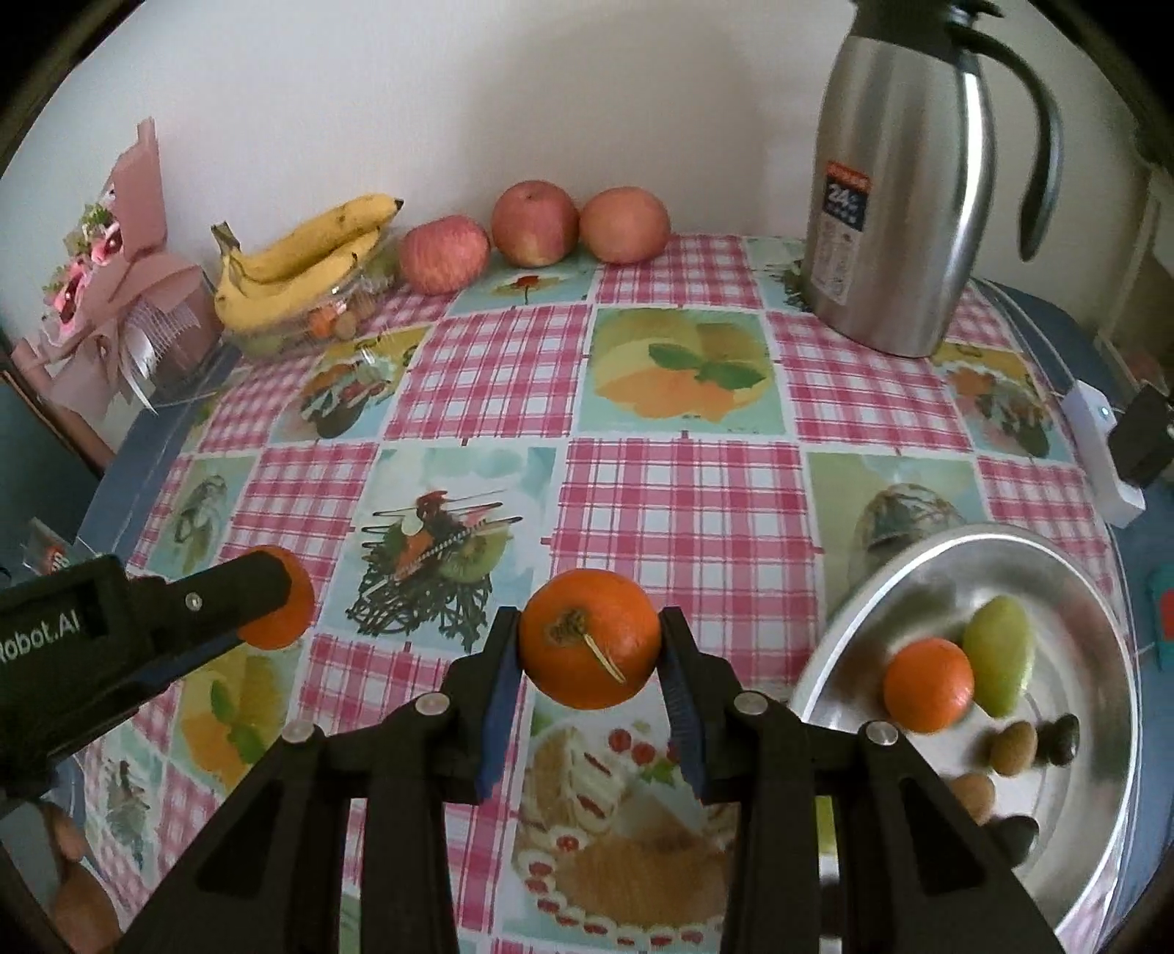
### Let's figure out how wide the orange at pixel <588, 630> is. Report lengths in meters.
0.034 meters

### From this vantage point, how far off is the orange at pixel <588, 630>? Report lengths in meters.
0.098 meters

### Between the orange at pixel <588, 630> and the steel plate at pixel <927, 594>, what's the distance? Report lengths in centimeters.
16.0 centimeters

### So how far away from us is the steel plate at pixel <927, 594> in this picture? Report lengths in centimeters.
15.3 centimeters

